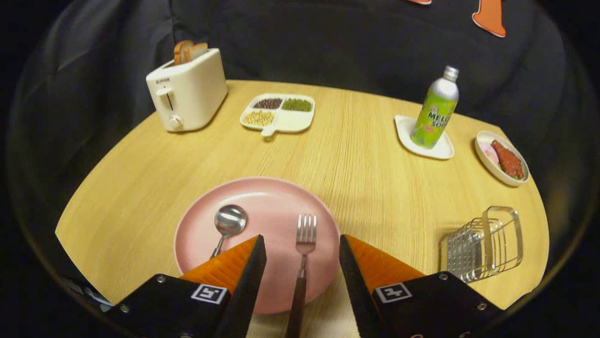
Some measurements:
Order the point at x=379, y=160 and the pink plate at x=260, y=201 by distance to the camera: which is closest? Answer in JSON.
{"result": "pink plate at x=260, y=201"}
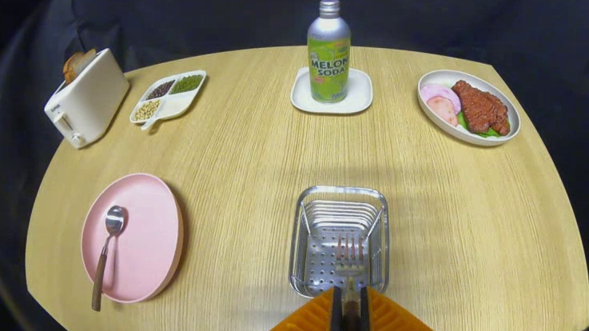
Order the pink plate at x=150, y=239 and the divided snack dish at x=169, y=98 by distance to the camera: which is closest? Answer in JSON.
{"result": "pink plate"}
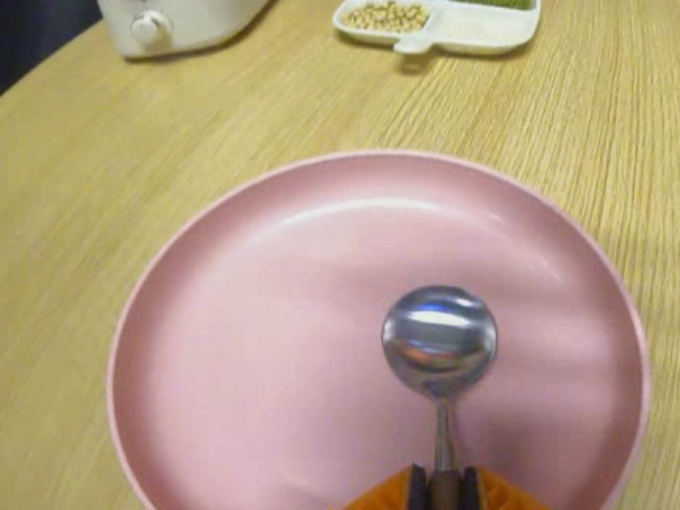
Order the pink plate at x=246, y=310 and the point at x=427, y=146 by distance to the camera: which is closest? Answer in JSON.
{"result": "pink plate at x=246, y=310"}
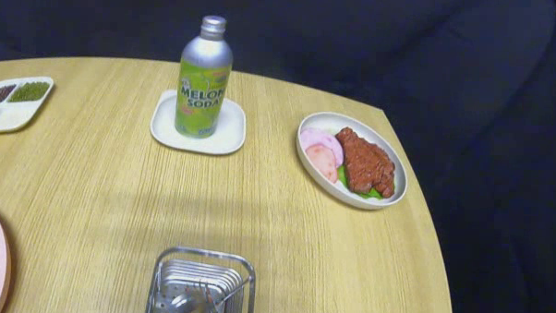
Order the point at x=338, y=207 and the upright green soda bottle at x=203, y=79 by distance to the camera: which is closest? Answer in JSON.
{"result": "upright green soda bottle at x=203, y=79"}
